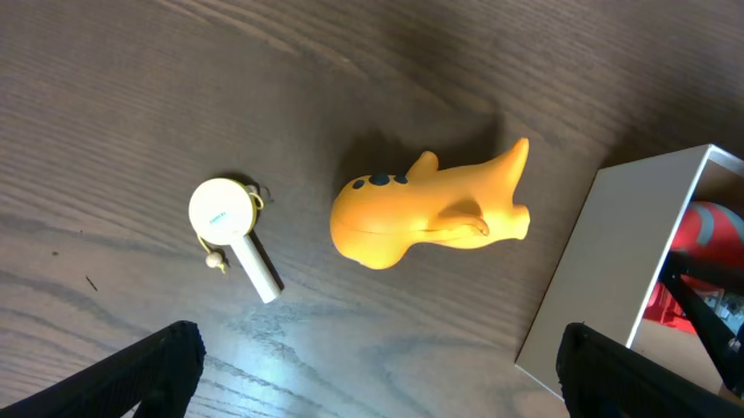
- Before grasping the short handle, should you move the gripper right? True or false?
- false
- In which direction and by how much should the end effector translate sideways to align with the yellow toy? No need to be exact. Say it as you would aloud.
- right five centimetres
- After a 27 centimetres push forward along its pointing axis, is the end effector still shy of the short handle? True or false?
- false
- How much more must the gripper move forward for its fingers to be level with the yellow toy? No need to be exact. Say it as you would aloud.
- fifteen centimetres
